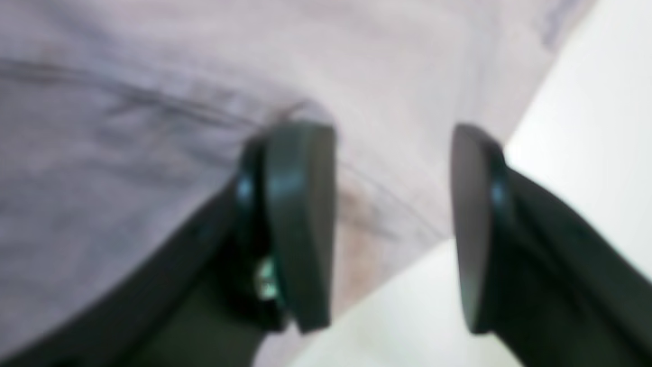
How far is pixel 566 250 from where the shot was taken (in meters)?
0.071

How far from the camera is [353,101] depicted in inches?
5.87

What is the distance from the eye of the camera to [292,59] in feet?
0.465

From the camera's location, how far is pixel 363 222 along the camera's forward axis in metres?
0.159

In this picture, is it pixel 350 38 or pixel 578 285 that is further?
pixel 350 38

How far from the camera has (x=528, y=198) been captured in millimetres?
83

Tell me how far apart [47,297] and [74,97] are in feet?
0.176

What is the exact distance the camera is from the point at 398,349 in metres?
0.174

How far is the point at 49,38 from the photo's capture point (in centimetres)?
12.7

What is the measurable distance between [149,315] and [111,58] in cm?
8.4

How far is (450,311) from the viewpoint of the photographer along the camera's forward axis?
0.177 meters

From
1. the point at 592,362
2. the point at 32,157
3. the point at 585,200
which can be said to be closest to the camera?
the point at 592,362

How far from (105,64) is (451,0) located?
98mm

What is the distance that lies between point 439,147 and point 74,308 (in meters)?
0.116

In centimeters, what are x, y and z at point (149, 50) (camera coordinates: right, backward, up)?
(-4.4, -13.2, 3.4)

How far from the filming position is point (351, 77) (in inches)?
5.80

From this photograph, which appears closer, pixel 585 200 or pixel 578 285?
pixel 578 285

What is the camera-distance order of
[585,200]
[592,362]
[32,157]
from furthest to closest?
[585,200]
[32,157]
[592,362]

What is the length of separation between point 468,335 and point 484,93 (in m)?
0.091

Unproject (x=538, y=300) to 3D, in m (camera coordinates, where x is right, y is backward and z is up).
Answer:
(0.035, -0.076, -0.019)

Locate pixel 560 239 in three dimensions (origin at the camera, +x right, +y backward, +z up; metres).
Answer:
(0.037, -0.073, -0.009)

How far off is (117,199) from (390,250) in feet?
0.269
